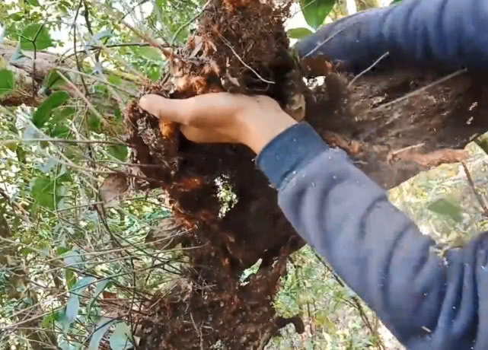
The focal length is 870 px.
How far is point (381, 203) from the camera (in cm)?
96.3
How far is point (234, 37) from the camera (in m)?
1.06
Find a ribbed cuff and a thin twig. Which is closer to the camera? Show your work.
Ribbed cuff: at (289, 153), depth ≈ 100.1 cm
Thin twig: at (420, 90), depth ≈ 122.6 cm
Depths: 100.1 < 122.6
Closer to the camera: ribbed cuff
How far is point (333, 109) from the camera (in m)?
1.17
